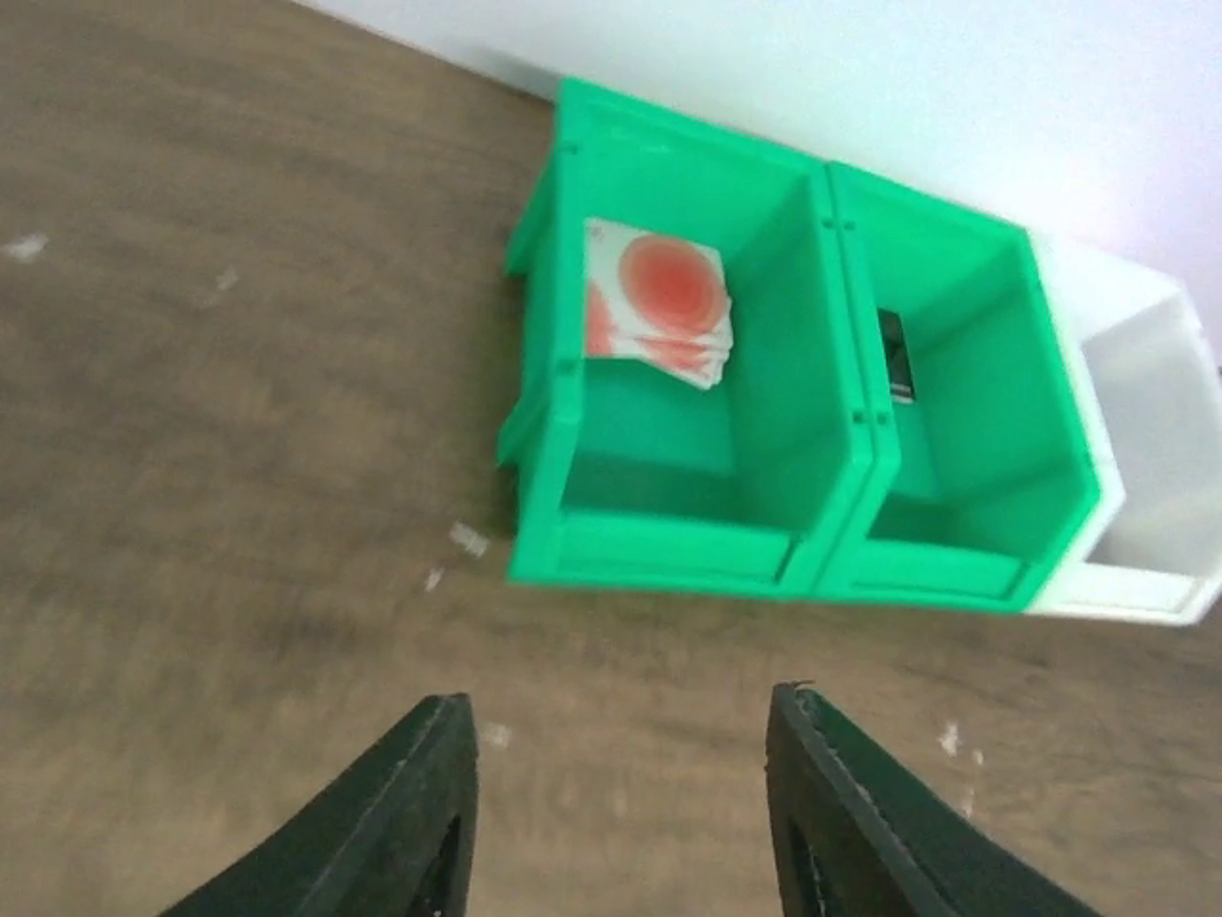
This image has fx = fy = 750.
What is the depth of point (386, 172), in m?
0.326
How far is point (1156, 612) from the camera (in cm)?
37.3
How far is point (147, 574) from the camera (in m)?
0.237
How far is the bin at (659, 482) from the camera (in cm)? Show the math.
Actual size ≈ 19.0 cm
Edge pixels: (679, 588), (699, 122)
Size in the image = sqrt((699 - 679)^2 + (588 - 122)^2) = 466 px
Distance = focal length * actual size / size in the image = 750 * 19.0 / 466 = 30.6 cm
